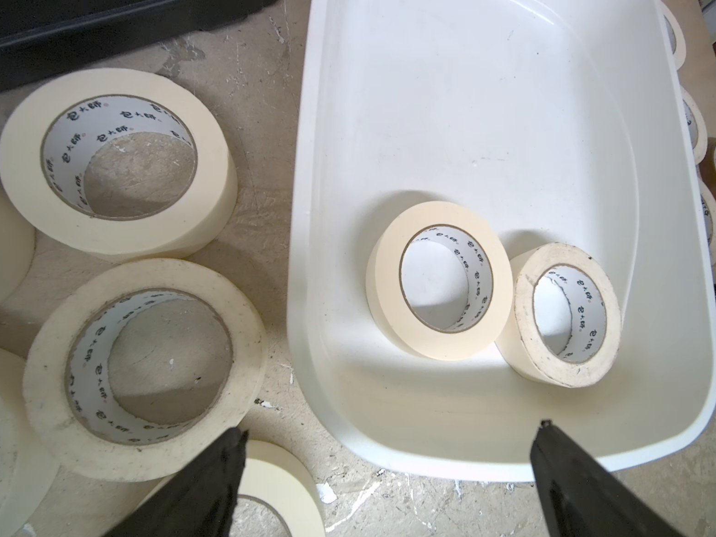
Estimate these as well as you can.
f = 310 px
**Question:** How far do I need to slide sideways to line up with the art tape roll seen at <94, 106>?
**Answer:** 19.2 centimetres left.

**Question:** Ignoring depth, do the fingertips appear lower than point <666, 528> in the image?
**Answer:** No.

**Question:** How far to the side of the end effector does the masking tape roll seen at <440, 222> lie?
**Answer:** 3.5 centimetres right.

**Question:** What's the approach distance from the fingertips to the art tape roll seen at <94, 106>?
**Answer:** 15.7 centimetres.

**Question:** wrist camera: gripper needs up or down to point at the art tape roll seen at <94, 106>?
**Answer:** Up.

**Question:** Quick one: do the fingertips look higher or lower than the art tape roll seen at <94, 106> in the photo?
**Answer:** Lower.

